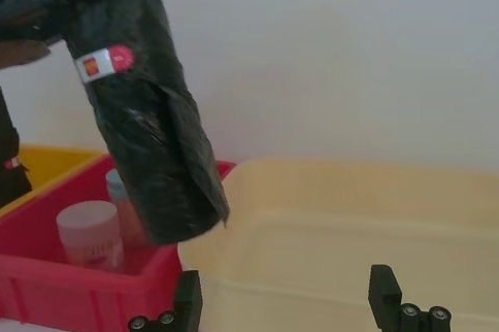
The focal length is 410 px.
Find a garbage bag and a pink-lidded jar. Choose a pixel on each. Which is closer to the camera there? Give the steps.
Garbage bag: at (118, 38), depth ~ 15.8 cm
Pink-lidded jar: at (88, 225), depth ~ 33.2 cm
Compare the depths: 15.8 < 33.2
Answer: garbage bag
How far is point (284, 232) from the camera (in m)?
0.474
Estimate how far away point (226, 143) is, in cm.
55.4
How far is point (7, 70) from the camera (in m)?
0.574
